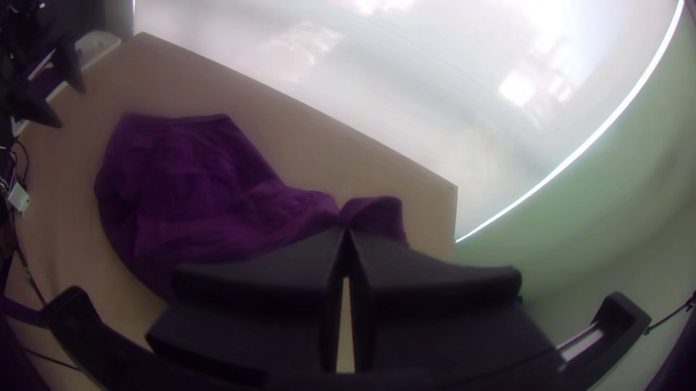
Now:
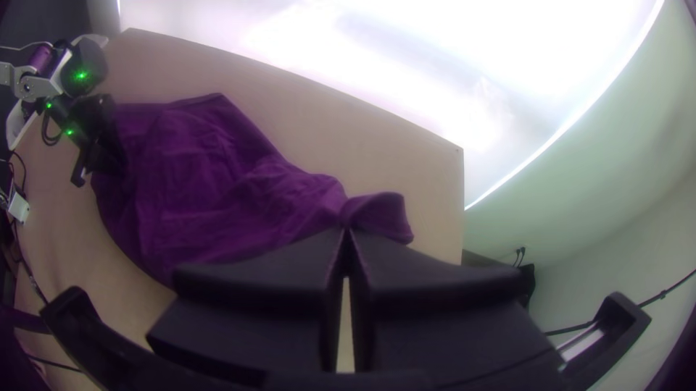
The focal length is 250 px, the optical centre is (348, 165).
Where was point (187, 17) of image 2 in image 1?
[199, 30]
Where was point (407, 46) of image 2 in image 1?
[411, 82]
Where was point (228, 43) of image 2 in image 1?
[236, 62]
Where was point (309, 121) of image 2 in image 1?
[310, 151]
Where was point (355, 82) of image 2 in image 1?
[357, 113]
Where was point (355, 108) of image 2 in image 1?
[355, 141]
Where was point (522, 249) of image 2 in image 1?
hidden
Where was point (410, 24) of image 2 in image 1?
[416, 60]
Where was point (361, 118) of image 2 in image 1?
[360, 151]
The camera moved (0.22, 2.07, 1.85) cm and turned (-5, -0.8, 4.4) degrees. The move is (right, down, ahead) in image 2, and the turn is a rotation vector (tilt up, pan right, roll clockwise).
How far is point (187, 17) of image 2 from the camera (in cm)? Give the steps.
In image 1: (199, 30)
Lens distortion: too large to triangulate
Depth by eye: about 62.4 cm
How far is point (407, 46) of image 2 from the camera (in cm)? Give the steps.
In image 1: (411, 82)
Lens distortion: too large to triangulate
Depth by eye: about 56.7 cm
